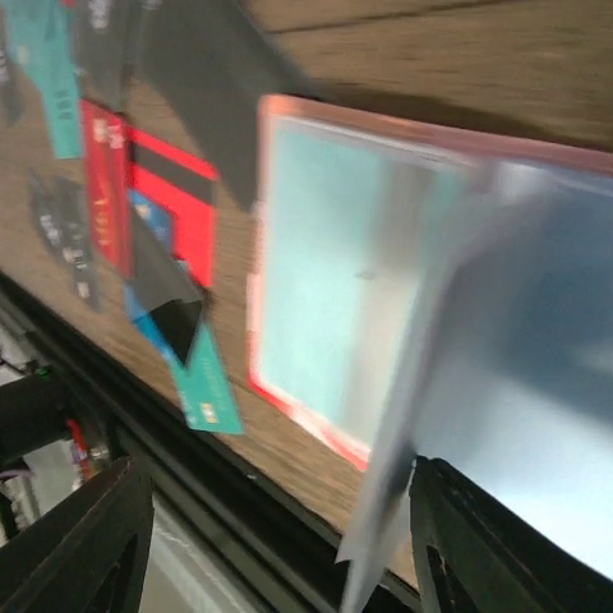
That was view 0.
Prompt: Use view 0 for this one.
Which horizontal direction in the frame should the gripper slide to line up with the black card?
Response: left

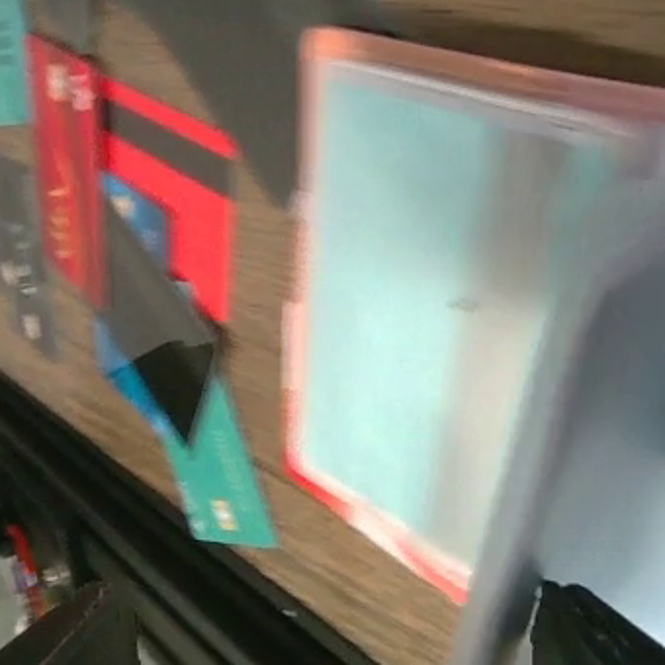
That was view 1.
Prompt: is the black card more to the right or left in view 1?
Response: left

